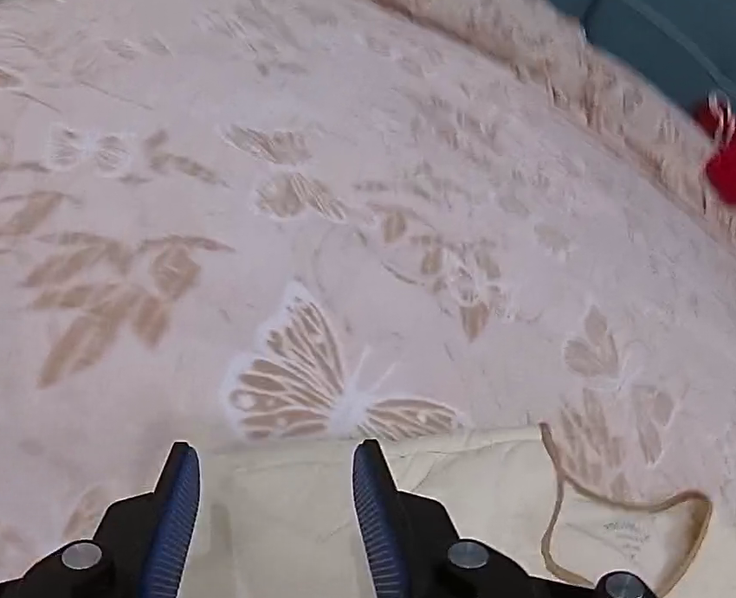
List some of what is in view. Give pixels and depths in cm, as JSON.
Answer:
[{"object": "cream quilted garment", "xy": [492, 481], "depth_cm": 21.8}, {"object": "tan-trimmed neckline", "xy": [700, 516], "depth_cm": 29.3}]

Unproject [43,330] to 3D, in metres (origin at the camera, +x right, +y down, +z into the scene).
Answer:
(-0.142, 0.013, 0.203)

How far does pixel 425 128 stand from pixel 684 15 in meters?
1.256

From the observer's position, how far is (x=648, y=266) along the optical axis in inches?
24.74

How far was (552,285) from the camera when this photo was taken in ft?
1.479

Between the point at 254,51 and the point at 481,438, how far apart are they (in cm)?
45.8

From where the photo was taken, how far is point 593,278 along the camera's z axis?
1.660 ft

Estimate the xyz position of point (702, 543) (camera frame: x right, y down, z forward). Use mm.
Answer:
(233, 156, 277)

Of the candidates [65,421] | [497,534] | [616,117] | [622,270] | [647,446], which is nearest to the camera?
[65,421]

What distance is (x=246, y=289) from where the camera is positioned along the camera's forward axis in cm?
28.1

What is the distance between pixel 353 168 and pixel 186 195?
158 millimetres

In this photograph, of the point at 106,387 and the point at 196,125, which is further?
the point at 196,125

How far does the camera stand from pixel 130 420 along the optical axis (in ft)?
0.652

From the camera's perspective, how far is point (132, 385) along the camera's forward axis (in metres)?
0.210

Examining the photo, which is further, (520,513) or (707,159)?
(707,159)

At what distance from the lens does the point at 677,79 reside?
49.49 inches

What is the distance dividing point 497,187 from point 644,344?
0.218 m

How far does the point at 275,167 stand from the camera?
37.4cm
